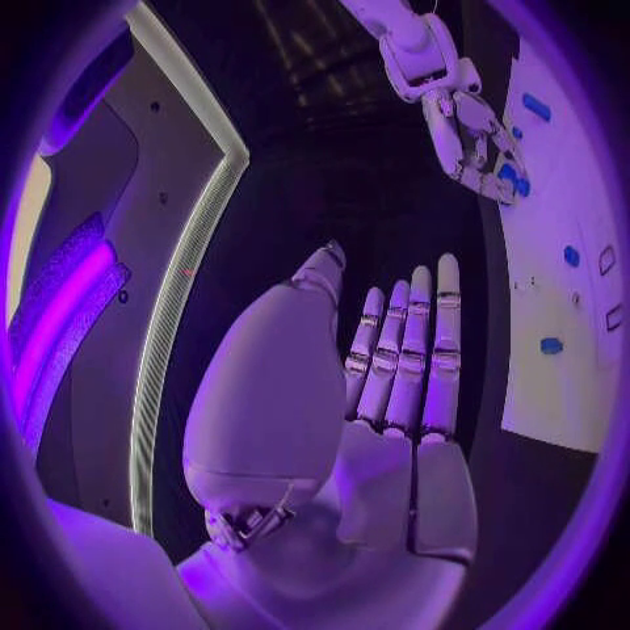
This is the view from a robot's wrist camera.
Q: distance from camera to pixel 402,137? (in centimeters) Use a full sentence.
A: The distance between the lens and pixel 402,137 is 85.3 cm.
Q: distance from camera to pixel 204,344? (in centimeters) Use a full sentence.
A: The distance between the lens and pixel 204,344 is 87.1 cm.
Q: distance from camera to pixel 190,318? (in centimeters) Use a full sentence.
A: The distance between the lens and pixel 190,318 is 98.9 cm.
Q: distance from camera to pixel 431,173? (in centimeters) Use a full sentence.
A: The distance between the lens and pixel 431,173 is 71.1 cm.
Q: distance from camera to pixel 281,236? (in centimeters) Use a full sentence.
A: The distance between the lens and pixel 281,236 is 90.6 cm.
Q: distance from camera to pixel 288,171? (in centimeters) Use a full sentence.
A: The distance between the lens and pixel 288,171 is 110.2 cm.
Q: Depth of pixel 256,227 from the viewer? (in centimeters) Use a full sentence.
A: The camera is separated from pixel 256,227 by 101.0 cm.
Q: Compute the norm of the vector from pixel 204,344 to pixel 402,137. (in centimeters) Use a full sentence.
A: The distance from pixel 204,344 to pixel 402,137 is 159.0 cm.
